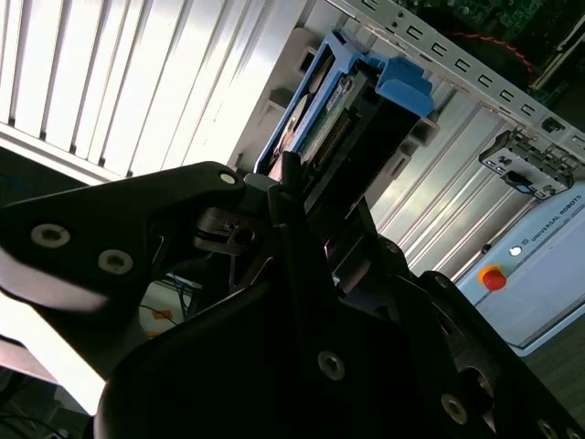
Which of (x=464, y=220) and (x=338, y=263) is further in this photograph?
(x=464, y=220)

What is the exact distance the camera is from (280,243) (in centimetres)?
9.5

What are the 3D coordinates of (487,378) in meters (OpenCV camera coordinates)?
(0.053, 0.044, 0.097)

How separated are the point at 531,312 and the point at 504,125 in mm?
320

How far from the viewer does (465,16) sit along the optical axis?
37.7 cm

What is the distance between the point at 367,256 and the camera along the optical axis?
0.410 feet

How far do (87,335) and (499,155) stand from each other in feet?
1.213

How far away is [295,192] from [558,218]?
1.644 feet

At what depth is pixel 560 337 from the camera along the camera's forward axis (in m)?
1.933

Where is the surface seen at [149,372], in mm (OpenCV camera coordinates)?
(-23, 25, 59)

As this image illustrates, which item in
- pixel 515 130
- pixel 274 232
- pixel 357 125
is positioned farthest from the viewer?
pixel 515 130

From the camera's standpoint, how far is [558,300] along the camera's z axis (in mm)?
565

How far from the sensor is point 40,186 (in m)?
1.442

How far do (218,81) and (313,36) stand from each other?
0.126 meters

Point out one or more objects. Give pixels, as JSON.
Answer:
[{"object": "disk", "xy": [333, 104]}]

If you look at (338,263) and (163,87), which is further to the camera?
(163,87)

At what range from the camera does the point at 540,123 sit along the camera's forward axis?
0.928ft

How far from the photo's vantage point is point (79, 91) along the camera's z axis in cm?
44.9
